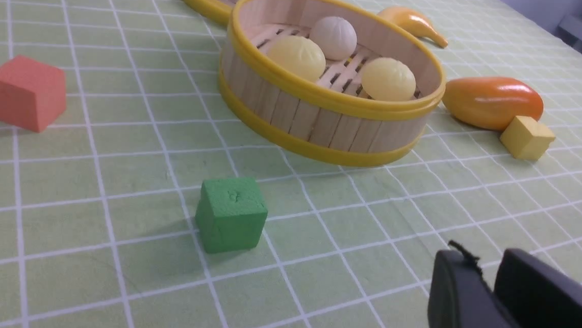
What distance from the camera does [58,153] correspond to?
31.9 cm

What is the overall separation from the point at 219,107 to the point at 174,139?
0.065 metres

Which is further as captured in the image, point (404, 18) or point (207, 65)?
point (404, 18)

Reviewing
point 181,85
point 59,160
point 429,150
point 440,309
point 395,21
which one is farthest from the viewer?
point 395,21

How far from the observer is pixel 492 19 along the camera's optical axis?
2.940ft

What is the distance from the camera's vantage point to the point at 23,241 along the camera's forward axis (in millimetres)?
262

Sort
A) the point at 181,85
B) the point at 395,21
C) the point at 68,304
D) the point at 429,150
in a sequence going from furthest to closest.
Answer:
the point at 395,21 > the point at 429,150 > the point at 181,85 > the point at 68,304

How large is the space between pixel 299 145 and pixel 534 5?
40.13 inches

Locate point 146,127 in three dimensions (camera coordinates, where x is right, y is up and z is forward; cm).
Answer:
(-11.3, 2.8, 36.3)

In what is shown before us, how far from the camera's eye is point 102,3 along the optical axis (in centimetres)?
49.6

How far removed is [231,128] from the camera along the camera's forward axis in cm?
39.4

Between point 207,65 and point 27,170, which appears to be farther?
point 207,65

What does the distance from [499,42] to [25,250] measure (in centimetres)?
77.9

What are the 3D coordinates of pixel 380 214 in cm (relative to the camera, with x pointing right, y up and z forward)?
(7.1, -4.0, 36.1)

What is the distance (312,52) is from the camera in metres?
0.415

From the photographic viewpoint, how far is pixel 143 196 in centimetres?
31.0

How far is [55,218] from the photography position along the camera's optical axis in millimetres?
279

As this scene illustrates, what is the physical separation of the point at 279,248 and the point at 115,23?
304 millimetres

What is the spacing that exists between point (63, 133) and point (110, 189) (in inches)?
2.53

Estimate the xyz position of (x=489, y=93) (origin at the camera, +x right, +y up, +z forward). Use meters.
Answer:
(0.213, 0.076, 0.492)

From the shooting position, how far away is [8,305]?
0.766 ft

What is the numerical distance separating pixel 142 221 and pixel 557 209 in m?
0.379

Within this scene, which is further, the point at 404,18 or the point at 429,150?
the point at 404,18
